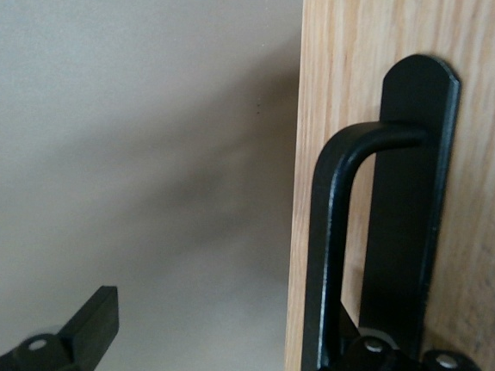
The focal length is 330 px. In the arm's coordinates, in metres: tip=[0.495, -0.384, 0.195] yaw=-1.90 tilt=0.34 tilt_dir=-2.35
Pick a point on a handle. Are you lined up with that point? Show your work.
Handle: pixel (338, 242)
Where the gripper would land: (169, 168)
Offset right in the picture ≈ 0.027 m
Offset up in the picture ≈ 0.046 m, after correcting for the viewing angle (in raw pixels, the point is below the landing spot)
Picture right, in the arm's axes = (cos(yaw), sin(yaw)) = (cos(-1.90), sin(-1.90)) = (-0.323, -0.946)
Picture up, in the arm's axes = (-sin(yaw), cos(yaw)) = (0.946, -0.323)
Move = offset right · picture right + offset up · picture up = 0.027 · (-0.323, -0.946) + 0.046 · (0.946, -0.323) = (0.035, -0.040) m
Goal = tip + move = (0.495, -0.384) + (0.035, -0.040) = (0.530, -0.424) m
Length of the move = √(0.035² + (-0.040)²) = 0.053 m
Lined up (within 0.02 m)? 0.053 ≥ 0.02, so no
